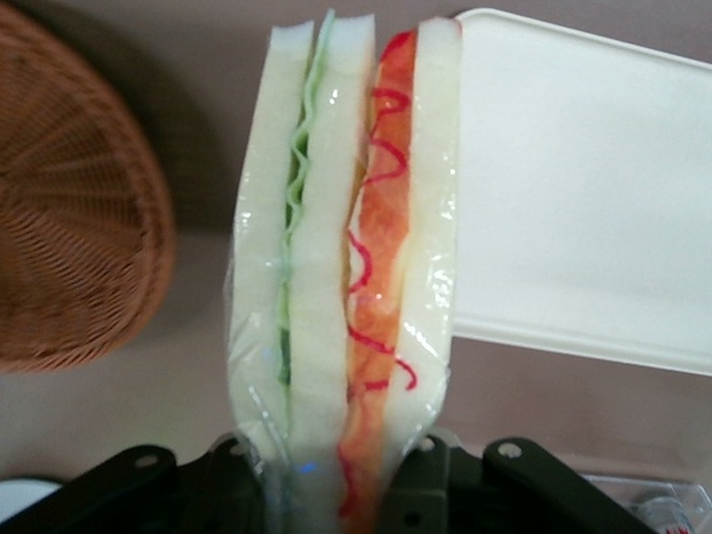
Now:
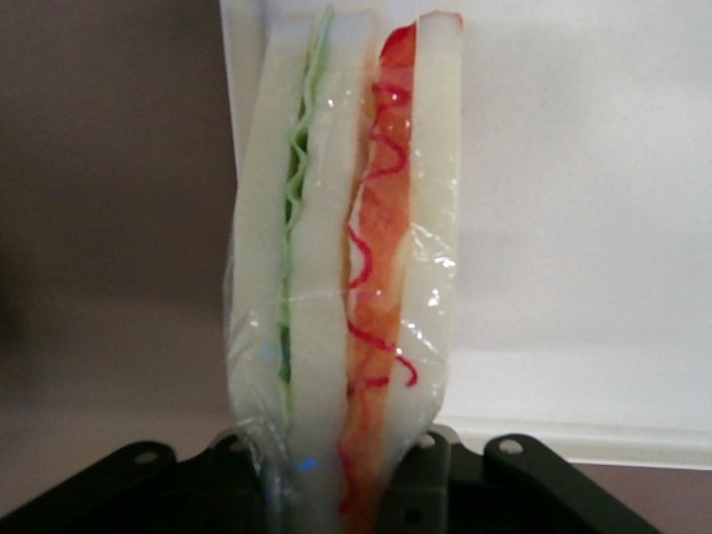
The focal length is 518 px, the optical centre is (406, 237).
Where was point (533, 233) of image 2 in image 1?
[548, 202]
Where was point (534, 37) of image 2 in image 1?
[563, 102]
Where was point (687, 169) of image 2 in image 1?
[627, 176]
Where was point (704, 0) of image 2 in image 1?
[640, 96]
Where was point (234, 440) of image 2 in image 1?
on the gripper
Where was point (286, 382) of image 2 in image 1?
moved
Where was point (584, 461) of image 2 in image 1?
[557, 354]
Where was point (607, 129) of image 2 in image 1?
[591, 151]
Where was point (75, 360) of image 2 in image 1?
hidden
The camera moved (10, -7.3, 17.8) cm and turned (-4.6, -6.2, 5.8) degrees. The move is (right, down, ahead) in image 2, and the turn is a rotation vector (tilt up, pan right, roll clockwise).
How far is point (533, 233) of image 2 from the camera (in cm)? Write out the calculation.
Same point in image 1: (548, 202)
Lens distortion: small
Corrected for the turn = (548, 202) rotated by (4.6, 6.2, -5.8) degrees = (605, 140)
Shift in y = 140 - 233 = -93 px
Pixels from centre = 140 - 237 = -97 px
Depth = (focal length * move down - pixels from centre * move ahead) / shift = (518 * (-7.3) - (-97) * 17.8) / (-93) = (-3781.4 - (-1726.6)) / (-93) = -2054.8 / (-93) = 22.1 cm
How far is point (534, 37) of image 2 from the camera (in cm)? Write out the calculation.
Same point in image 1: (563, 102)
Lens distortion: small
Corrected for the turn = (563, 102) rotated by (4.6, 6.2, -5.8) degrees = (614, 31)
Shift in x = 614 - 534 = 80 px
Pixels from centre = 614 - 406 = 208 px
Depth = (focal length * move right - pixels from centre * move ahead) / shift = (518 * 10 - 208 * 17.8) / 80 = (5180 - 3702.4) / 80 = 1477.6 / 80 = 18.5 cm
